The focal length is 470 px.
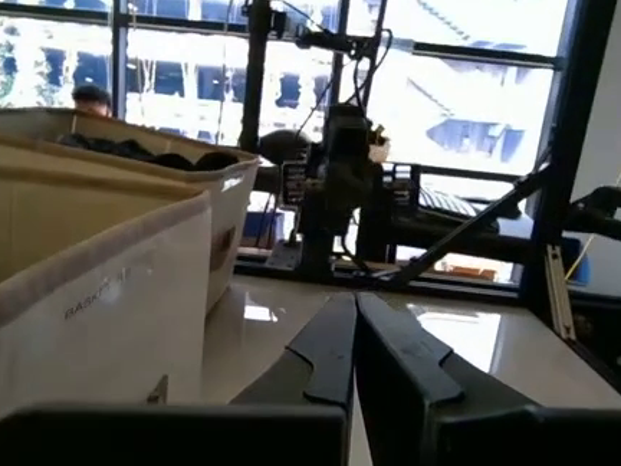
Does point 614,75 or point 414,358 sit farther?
point 614,75

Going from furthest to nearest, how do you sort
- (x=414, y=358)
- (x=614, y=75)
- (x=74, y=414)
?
(x=614, y=75) > (x=414, y=358) > (x=74, y=414)

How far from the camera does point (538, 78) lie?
8.246 ft

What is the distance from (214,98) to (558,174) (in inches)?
89.13

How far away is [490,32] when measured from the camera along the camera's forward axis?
2464mm

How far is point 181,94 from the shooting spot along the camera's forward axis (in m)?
2.686

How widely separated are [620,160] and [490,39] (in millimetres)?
908

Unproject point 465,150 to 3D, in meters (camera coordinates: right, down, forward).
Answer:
(0.861, -0.461, 2.611)

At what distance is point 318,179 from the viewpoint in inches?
25.13

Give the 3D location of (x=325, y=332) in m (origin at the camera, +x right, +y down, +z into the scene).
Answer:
(0.003, 0.017, 0.080)

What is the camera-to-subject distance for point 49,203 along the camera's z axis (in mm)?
327

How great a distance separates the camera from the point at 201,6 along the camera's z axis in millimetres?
2562

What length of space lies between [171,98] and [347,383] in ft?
9.420

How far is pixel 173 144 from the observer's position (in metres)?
0.708

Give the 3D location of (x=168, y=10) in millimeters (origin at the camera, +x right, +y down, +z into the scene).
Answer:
(-795, -1246, 2574)

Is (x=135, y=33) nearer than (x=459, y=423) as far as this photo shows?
No

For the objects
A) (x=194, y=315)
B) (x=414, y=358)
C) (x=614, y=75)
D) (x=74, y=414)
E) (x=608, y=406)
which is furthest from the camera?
(x=614, y=75)

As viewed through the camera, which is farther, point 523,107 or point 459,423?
point 523,107

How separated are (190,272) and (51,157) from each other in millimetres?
232

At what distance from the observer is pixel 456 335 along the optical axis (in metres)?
0.637

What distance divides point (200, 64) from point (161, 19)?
320mm

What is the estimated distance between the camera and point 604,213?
2.475ft
